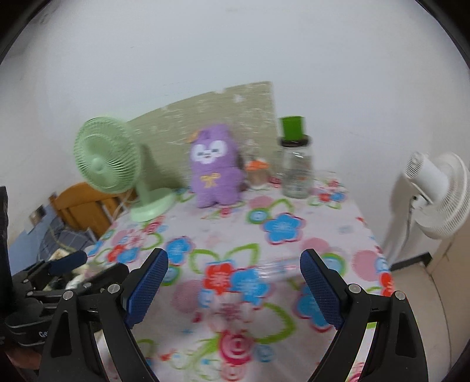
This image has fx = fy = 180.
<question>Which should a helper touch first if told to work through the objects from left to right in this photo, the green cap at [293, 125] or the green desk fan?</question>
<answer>the green desk fan</answer>
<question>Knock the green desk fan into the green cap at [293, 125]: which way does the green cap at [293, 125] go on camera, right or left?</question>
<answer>right</answer>
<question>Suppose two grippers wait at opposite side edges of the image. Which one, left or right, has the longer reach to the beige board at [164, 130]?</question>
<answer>right</answer>
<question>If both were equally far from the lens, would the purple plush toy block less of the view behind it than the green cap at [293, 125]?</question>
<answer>no</answer>
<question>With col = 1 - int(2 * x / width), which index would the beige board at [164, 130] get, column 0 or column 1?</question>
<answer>column 1</answer>
